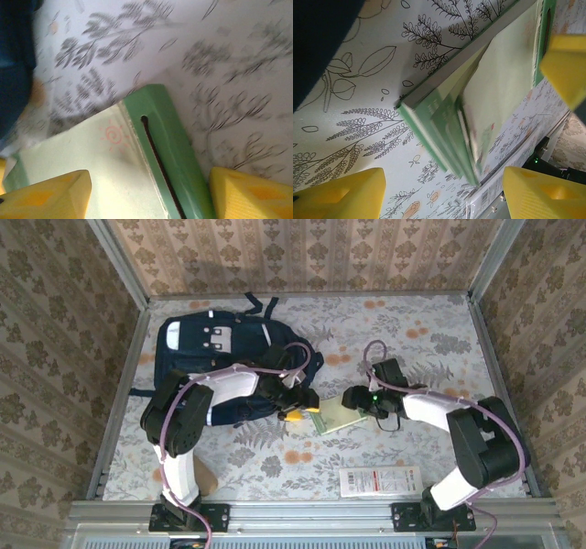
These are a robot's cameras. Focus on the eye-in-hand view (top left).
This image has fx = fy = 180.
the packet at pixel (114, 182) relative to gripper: left 22 mm / down 17 mm / forward 12 mm
